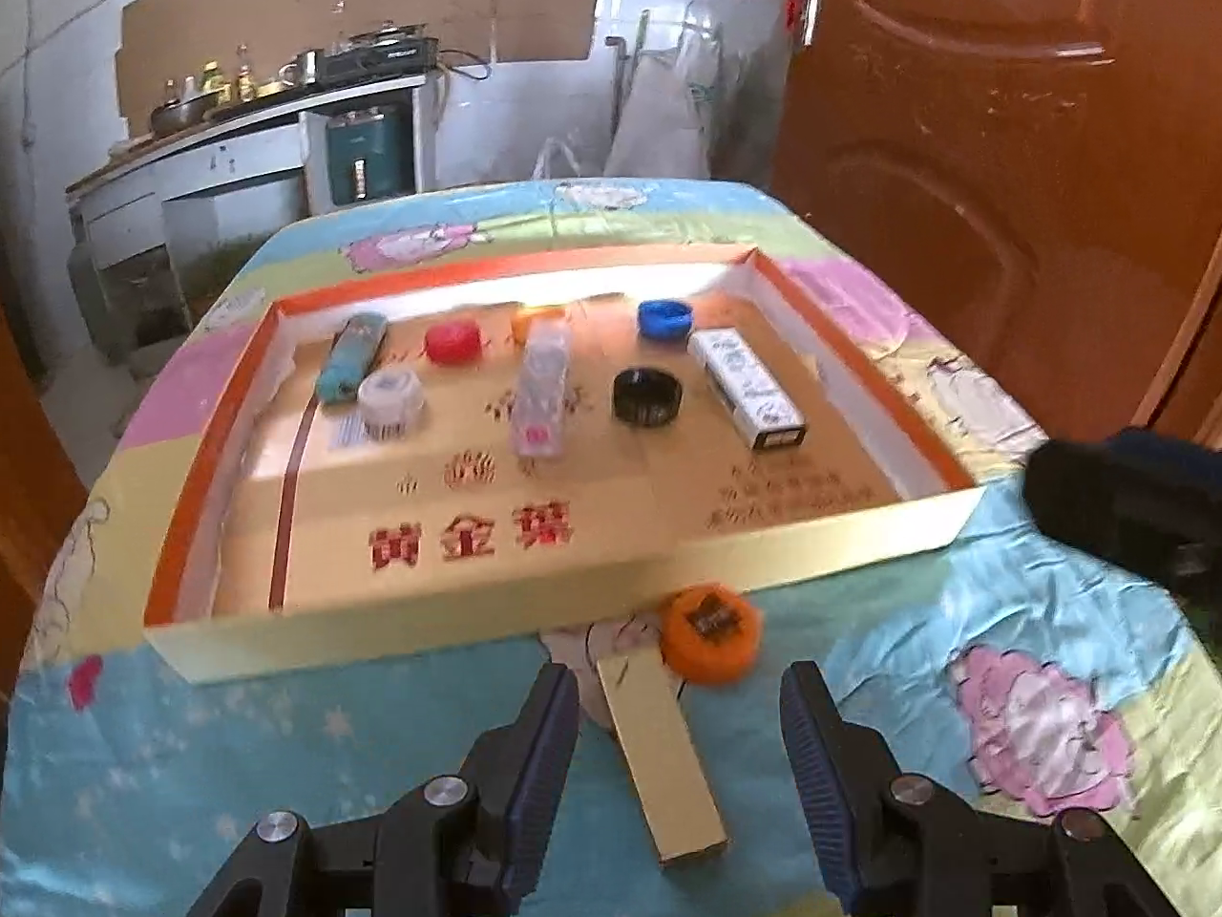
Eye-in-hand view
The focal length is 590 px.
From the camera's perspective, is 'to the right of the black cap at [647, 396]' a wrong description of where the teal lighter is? Yes.
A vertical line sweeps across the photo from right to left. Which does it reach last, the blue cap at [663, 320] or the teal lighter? The teal lighter.
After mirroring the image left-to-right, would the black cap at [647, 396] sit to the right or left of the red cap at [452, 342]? Left.
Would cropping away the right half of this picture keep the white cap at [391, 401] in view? Yes.
